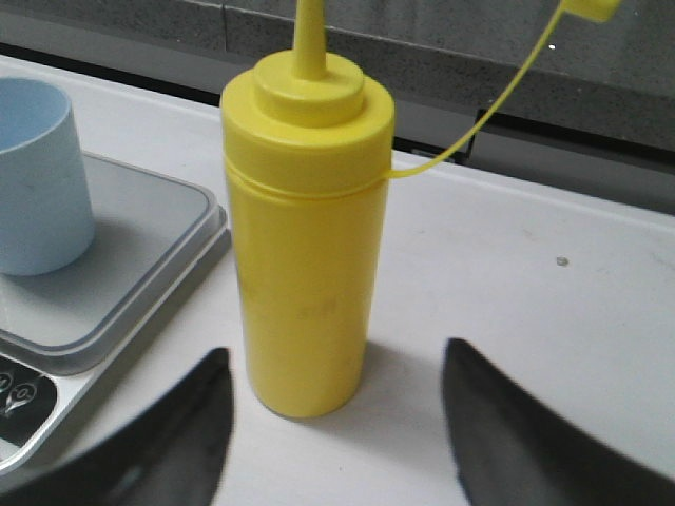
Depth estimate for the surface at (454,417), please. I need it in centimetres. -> Its depth is about 10.5 cm.
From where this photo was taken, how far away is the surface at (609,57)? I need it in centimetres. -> Around 40.1 cm.
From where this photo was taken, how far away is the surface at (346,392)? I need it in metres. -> It's roughly 0.267 m from the lens.
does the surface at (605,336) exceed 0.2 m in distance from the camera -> yes
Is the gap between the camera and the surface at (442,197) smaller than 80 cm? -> yes
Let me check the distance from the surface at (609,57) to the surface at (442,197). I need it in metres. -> They're about 0.163 m apart.
